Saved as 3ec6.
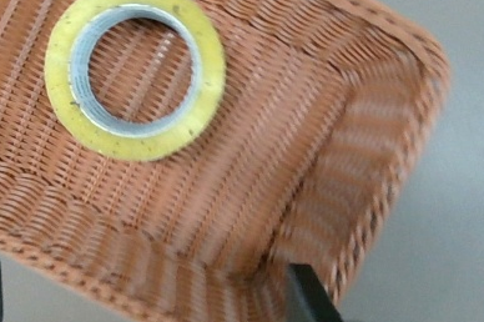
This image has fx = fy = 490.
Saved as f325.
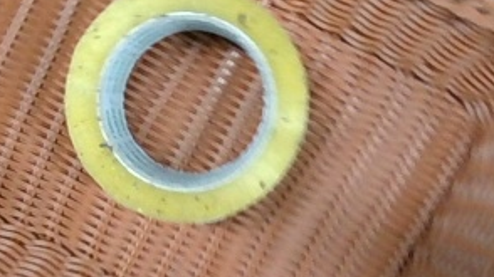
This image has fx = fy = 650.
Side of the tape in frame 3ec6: left.
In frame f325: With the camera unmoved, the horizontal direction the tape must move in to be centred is right.
